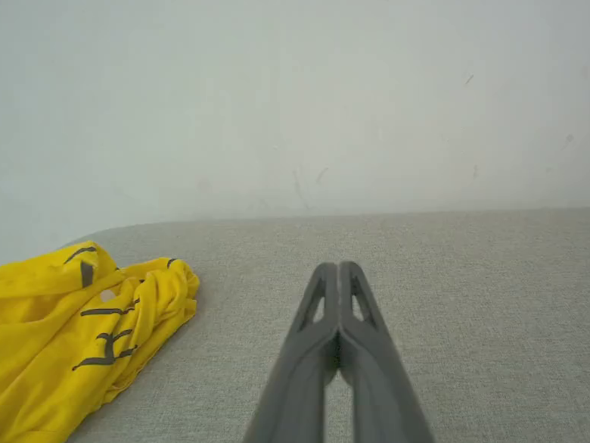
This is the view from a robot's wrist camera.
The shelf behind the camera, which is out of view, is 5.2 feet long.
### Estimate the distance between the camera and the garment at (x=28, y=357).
24.5 centimetres.

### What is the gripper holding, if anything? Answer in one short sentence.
The gripper isn't holding anything.

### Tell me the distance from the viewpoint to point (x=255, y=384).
25.2 centimetres.

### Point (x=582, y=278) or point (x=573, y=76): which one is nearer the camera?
Point (x=582, y=278).

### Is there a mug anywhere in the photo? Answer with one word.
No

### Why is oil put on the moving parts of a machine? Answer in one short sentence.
Oil reduces friction and wear between the moving parts.

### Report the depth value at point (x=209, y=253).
40.5 centimetres.

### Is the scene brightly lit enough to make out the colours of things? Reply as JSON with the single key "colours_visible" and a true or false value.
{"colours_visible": true}

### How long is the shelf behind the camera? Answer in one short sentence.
The shelf behind the camera is 5.2 feet long.

